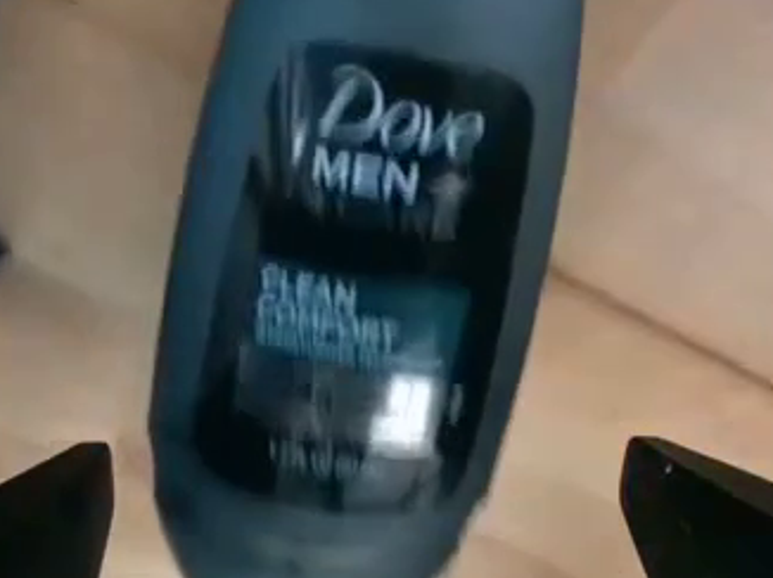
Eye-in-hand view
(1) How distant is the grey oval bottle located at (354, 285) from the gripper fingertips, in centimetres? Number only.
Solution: 3.8
